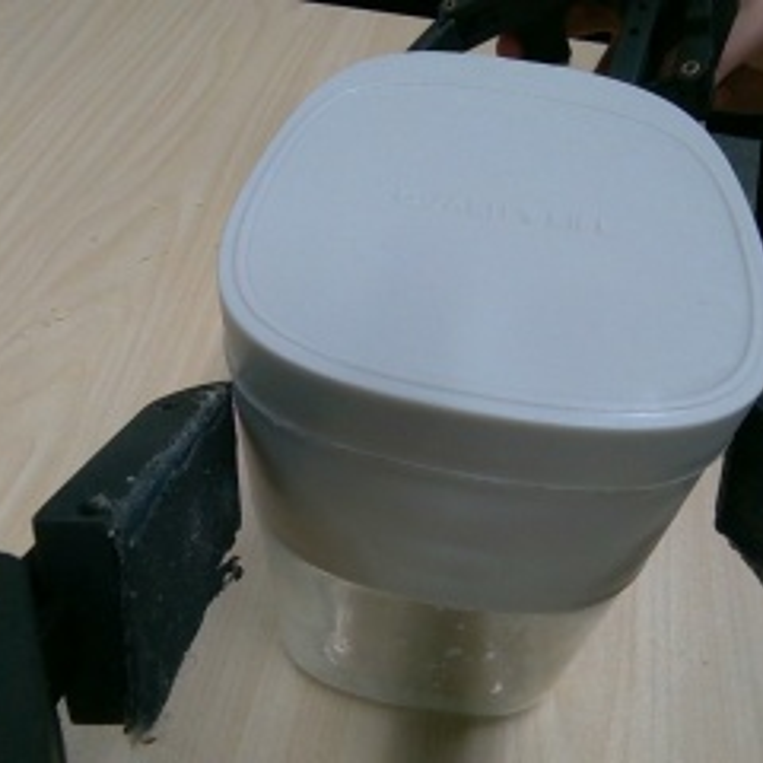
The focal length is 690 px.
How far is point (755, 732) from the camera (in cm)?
16.5
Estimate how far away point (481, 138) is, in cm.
11.7
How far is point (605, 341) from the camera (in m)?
0.075
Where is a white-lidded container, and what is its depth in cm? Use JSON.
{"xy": [494, 319], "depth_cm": 7.5}
